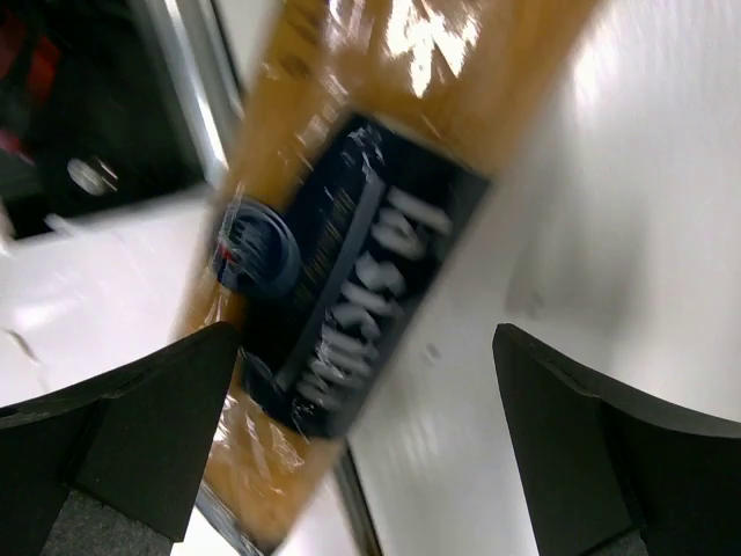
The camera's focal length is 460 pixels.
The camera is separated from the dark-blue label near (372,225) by 11.8 cm.
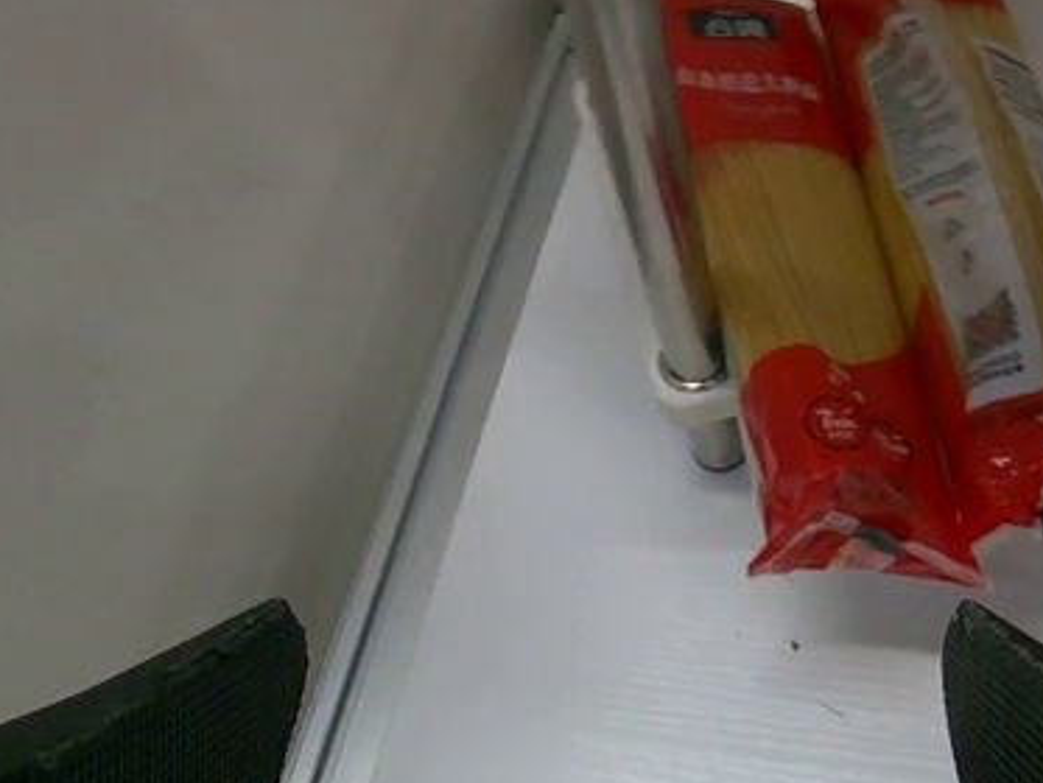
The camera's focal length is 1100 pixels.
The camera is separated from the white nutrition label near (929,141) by 41.4 cm.
